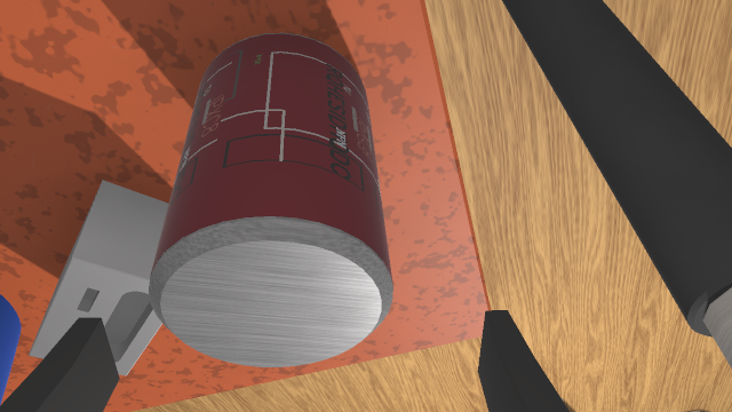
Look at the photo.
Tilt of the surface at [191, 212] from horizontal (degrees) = 90°
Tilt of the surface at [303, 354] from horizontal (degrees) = 0°
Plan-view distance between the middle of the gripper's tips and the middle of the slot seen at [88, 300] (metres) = 0.13 metres
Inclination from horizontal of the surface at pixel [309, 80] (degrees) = 90°
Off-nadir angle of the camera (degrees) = 45°
